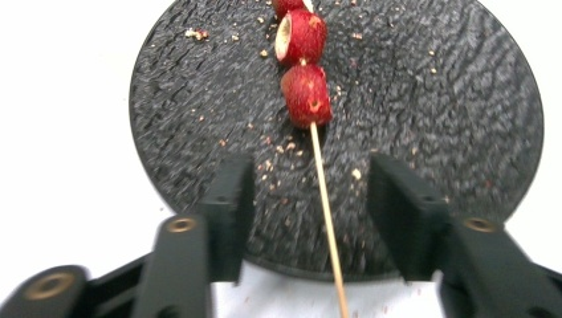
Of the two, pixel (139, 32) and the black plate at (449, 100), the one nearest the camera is the black plate at (449, 100).
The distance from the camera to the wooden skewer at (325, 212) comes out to 12.2cm.
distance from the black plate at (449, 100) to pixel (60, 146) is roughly 21.5cm
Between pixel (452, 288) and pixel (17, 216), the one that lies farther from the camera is pixel (17, 216).
